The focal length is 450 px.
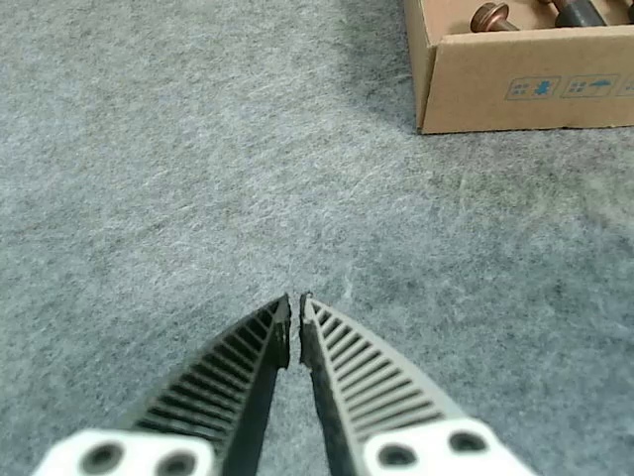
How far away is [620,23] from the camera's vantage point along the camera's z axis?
228 millimetres

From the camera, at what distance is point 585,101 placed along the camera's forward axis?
0.625ft

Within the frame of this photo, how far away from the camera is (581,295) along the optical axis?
17.1 cm

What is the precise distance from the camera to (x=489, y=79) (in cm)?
18.1

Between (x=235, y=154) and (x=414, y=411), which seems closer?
(x=414, y=411)

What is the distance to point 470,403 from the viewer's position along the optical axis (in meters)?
0.16

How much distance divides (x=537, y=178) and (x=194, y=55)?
194 millimetres

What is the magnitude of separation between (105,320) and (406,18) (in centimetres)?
21.3

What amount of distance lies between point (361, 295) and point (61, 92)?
208 millimetres

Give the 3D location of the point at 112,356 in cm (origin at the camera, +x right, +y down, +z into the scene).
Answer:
(-8.2, 4.8, 18.0)

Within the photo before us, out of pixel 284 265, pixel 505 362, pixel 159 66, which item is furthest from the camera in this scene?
pixel 159 66

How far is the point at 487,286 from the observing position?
0.18m

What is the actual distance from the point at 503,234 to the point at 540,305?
0.105 ft

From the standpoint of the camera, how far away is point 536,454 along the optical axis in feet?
0.49

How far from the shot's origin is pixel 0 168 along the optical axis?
9.22 inches

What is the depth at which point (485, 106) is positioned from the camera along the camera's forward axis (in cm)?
19.4

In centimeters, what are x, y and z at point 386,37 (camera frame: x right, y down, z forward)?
(3.9, -11.0, 24.8)

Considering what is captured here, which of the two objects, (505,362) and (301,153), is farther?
(301,153)

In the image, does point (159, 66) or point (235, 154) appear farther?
point (159, 66)

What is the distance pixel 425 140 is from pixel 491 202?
0.143 feet

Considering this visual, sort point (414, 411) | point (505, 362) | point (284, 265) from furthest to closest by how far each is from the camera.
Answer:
point (284, 265) → point (505, 362) → point (414, 411)

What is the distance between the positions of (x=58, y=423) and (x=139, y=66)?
0.19 m

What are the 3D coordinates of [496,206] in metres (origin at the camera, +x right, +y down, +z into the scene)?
(0.077, -0.013, 0.192)
